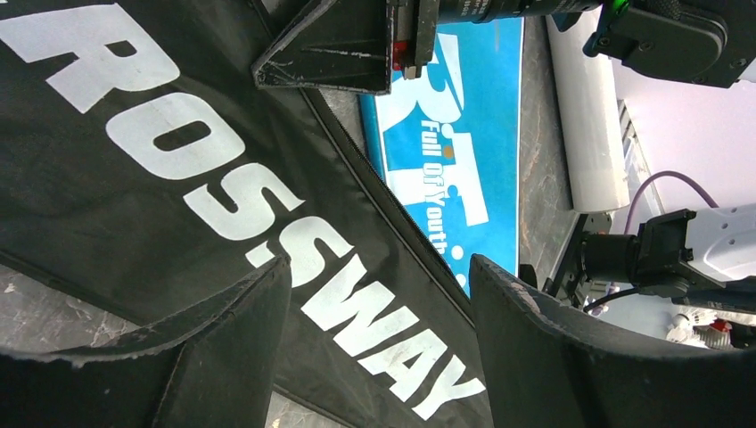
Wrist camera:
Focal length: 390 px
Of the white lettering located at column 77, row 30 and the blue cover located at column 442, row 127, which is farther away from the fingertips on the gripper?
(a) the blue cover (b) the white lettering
a
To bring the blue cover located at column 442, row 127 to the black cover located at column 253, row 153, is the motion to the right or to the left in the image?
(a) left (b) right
a
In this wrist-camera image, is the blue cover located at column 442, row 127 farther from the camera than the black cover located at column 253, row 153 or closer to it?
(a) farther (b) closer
a
